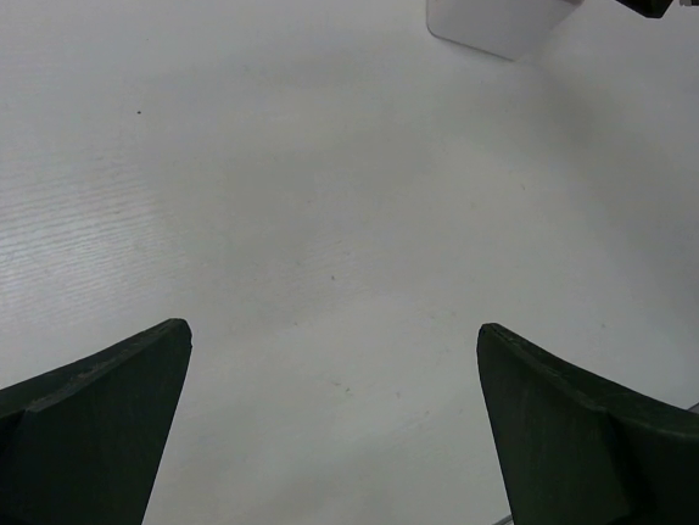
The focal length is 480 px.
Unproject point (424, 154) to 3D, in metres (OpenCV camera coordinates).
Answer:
(0.056, -0.081, 0.361)

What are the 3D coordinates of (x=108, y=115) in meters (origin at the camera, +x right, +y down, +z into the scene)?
(-0.146, -0.090, 0.289)

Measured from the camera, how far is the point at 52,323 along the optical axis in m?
0.254

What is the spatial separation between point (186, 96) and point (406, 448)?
26.8 cm

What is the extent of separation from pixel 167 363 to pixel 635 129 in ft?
1.565

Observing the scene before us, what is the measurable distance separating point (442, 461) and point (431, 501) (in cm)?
2.6

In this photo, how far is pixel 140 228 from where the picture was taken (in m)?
0.281

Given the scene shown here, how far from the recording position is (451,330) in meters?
0.335

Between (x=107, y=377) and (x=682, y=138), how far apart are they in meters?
0.552

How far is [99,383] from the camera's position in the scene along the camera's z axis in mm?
96

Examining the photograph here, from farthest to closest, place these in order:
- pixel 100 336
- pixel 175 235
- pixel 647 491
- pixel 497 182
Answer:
pixel 497 182, pixel 175 235, pixel 100 336, pixel 647 491

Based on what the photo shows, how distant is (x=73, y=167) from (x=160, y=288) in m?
0.086

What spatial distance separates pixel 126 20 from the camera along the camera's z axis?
0.306m

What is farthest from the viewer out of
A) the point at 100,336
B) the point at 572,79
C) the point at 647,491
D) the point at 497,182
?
the point at 572,79

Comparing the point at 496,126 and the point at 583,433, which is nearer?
the point at 583,433

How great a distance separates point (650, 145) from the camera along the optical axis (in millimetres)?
452

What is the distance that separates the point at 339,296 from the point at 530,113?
239mm

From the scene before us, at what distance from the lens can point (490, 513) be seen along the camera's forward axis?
1.032 feet

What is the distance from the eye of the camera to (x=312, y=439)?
0.939 feet

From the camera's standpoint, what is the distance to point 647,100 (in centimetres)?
46.5

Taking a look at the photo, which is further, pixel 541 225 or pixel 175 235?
pixel 541 225

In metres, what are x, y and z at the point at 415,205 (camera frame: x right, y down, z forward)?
(0.048, -0.041, 0.348)

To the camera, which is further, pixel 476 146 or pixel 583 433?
pixel 476 146
